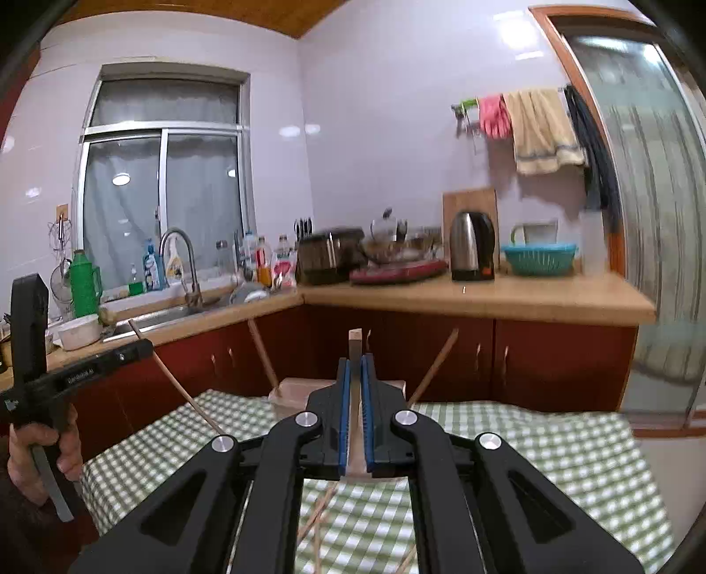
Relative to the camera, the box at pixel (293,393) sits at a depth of 40.2 centimeters.
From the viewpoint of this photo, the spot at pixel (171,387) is 68.4 centimeters away.
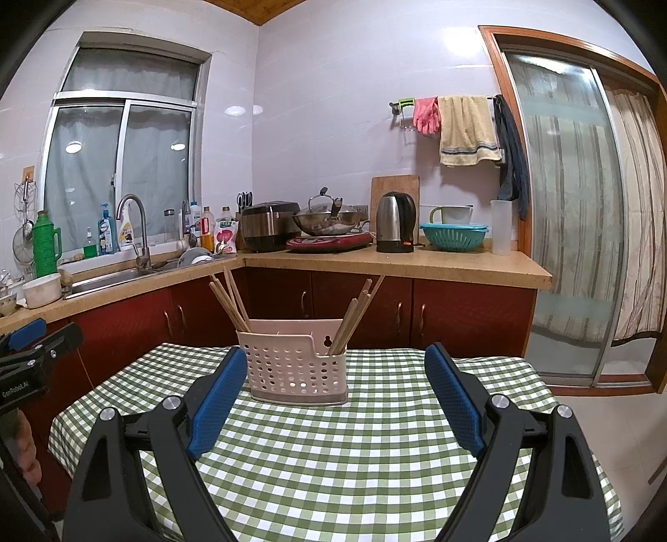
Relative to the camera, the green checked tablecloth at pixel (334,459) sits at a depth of 30.3 centimeters.
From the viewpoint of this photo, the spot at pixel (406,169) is 118.1 centimeters away.
